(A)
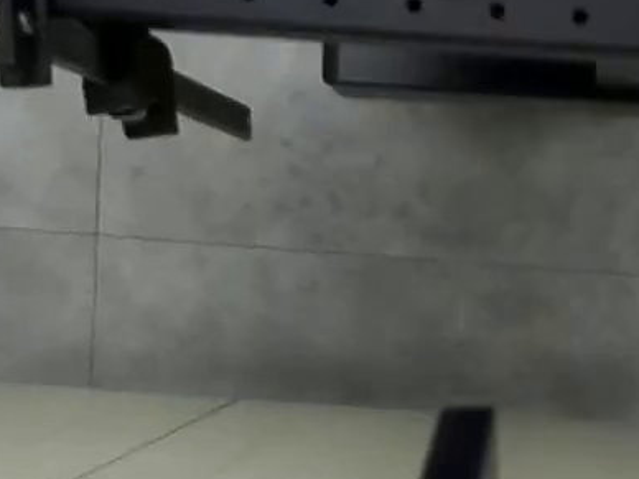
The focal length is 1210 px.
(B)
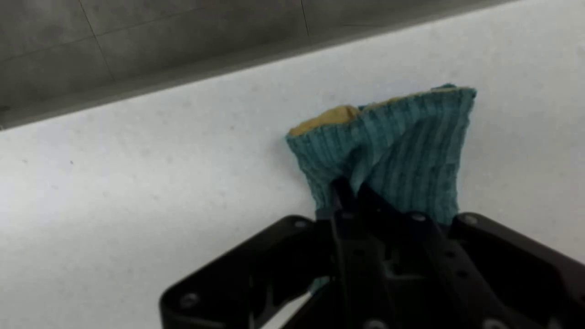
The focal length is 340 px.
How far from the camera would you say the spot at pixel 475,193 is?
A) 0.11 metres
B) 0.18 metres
B

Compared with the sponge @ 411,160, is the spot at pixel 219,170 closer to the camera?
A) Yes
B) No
B

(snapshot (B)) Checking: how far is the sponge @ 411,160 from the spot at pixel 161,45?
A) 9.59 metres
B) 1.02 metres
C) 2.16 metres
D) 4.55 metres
B

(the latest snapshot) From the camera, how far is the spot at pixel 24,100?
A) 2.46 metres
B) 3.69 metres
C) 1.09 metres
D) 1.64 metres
C

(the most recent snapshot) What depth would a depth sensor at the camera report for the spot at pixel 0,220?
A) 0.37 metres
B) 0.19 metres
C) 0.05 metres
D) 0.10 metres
B

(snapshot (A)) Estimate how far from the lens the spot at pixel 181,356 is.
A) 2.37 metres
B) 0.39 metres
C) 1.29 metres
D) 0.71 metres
C

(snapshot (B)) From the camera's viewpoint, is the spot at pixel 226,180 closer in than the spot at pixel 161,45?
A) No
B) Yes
B

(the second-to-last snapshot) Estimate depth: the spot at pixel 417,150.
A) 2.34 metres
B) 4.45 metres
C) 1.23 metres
C

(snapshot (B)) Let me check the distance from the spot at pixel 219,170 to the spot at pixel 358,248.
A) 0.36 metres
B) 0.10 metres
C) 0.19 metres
B

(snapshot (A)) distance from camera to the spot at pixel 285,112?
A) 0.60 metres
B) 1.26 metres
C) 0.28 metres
B

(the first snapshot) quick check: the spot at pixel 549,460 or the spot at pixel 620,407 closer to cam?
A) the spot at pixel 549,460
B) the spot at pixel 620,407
A

